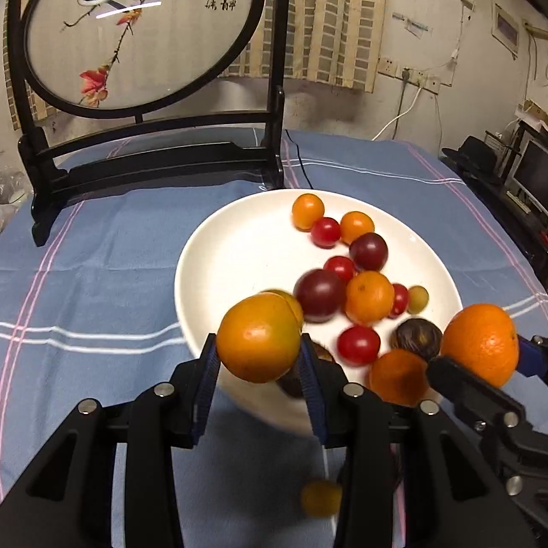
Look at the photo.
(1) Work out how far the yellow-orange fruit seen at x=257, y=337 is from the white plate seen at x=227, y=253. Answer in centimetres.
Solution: 14.8
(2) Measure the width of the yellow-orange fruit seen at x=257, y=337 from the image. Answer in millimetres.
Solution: 34
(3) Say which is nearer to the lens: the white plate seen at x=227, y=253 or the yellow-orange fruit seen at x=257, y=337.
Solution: yellow-orange fruit
